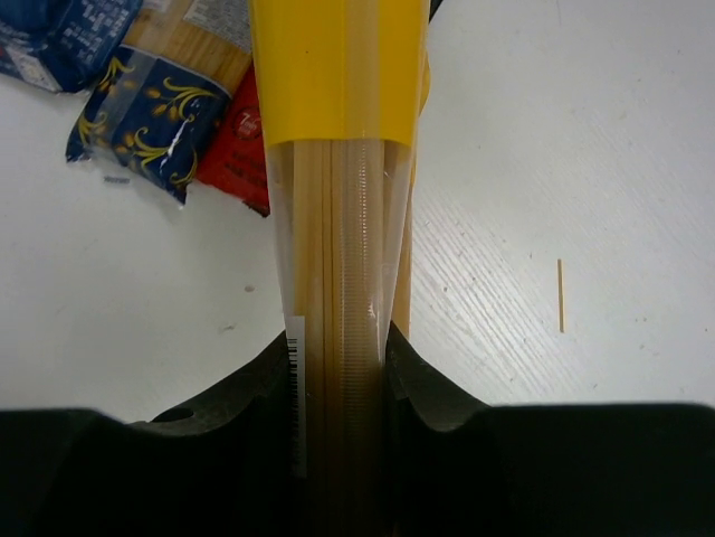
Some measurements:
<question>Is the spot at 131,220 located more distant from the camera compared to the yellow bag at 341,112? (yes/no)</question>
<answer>yes</answer>
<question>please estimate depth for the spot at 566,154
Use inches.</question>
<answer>Looks like 11.9 inches.</answer>
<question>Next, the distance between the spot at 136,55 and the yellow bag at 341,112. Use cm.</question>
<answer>It comes to 18.9 centimetres.</answer>
